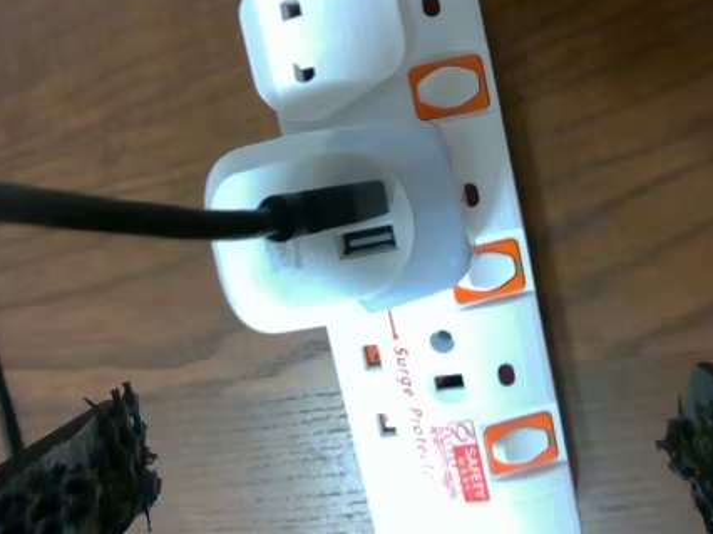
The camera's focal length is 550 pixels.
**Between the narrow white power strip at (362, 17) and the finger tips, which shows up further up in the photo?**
The narrow white power strip at (362, 17).

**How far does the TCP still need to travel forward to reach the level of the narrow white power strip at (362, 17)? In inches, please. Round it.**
Approx. 4 inches.

